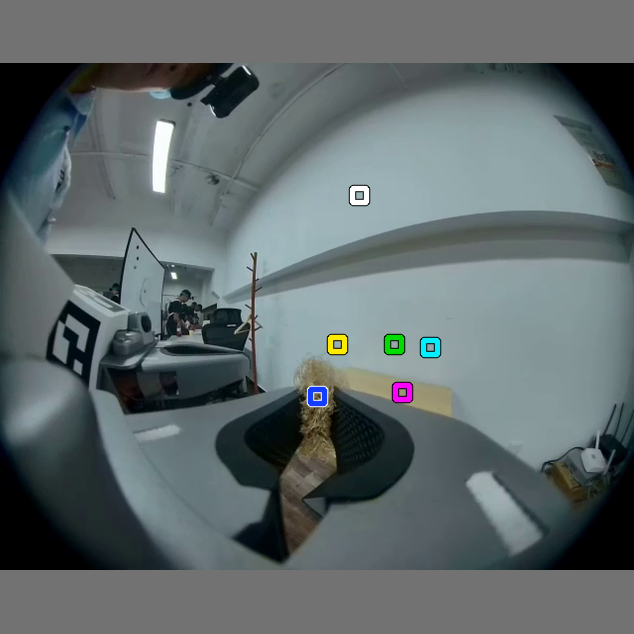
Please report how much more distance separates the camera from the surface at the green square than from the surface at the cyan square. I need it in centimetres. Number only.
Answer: 12.6
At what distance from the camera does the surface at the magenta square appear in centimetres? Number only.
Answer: 55.6
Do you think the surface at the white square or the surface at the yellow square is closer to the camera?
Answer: surface at the white square
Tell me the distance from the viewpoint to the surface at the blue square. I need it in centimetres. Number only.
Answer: 9.0
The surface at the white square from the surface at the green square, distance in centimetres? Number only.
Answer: 87.4
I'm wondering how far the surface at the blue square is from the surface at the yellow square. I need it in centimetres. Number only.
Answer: 93.5
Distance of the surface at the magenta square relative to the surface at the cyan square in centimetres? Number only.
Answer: 25.8
